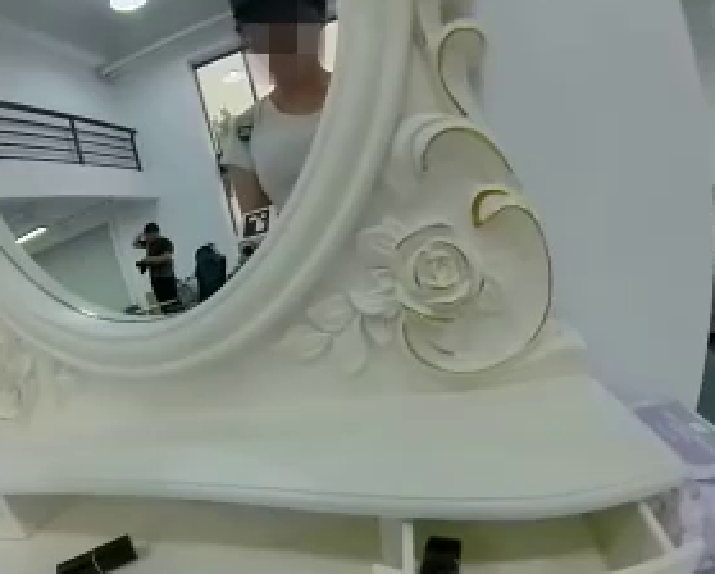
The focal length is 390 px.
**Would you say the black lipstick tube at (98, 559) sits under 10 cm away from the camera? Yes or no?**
No

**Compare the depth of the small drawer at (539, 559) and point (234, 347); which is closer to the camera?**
It looks like the small drawer at (539, 559) is nearer.

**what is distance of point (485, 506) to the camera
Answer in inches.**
It's about 7.1 in away.

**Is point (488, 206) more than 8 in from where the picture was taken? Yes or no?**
Yes

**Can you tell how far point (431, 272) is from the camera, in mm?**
I'd say 278 mm.

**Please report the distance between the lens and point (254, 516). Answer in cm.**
Roughly 30.0 cm.

